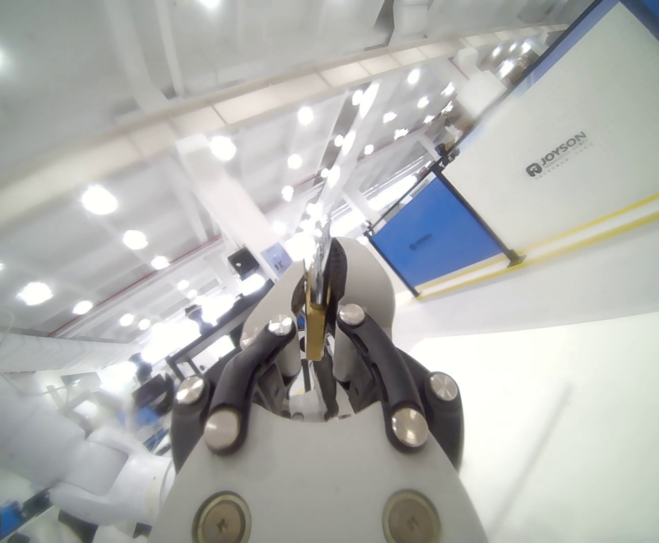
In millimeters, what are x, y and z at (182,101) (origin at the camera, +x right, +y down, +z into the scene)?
(-1612, -1868, 2790)

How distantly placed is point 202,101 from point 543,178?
341.3cm

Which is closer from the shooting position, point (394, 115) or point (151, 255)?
point (151, 255)

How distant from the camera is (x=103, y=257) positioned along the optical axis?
3741mm

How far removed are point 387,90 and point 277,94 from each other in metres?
2.129

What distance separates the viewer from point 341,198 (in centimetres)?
614.0

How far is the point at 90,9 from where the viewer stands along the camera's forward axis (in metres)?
1.717

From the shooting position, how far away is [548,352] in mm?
342

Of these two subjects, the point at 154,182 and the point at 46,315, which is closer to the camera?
the point at 154,182

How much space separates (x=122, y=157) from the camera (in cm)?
244.7

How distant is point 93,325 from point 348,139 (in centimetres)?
621.8

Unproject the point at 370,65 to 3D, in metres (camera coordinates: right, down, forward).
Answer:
(0.750, -2.964, 3.602)

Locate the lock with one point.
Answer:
(314,324)

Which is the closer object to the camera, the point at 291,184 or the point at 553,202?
the point at 553,202

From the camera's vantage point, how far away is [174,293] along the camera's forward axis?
5591 millimetres

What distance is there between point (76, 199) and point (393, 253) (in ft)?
12.821

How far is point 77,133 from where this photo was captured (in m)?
2.431

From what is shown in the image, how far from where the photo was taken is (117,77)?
89.57 inches
